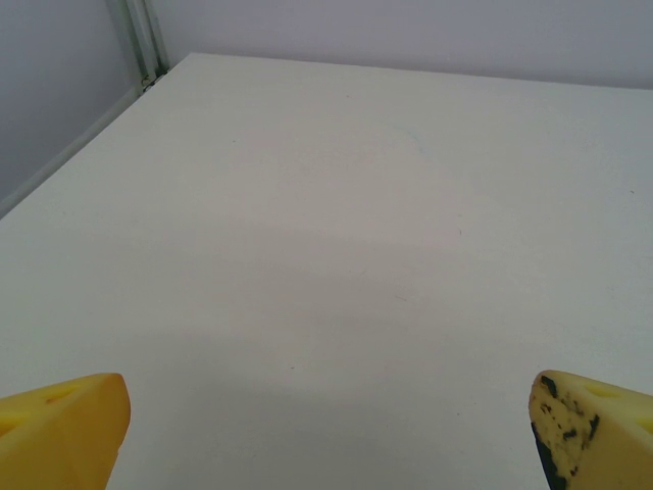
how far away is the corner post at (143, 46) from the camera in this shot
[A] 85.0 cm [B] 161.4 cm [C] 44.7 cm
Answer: [C]
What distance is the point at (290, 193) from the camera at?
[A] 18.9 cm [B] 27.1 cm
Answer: [B]
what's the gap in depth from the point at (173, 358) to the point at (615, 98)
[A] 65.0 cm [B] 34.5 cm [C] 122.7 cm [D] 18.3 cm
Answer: [D]
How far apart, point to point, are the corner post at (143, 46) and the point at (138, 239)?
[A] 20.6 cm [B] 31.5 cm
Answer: [B]
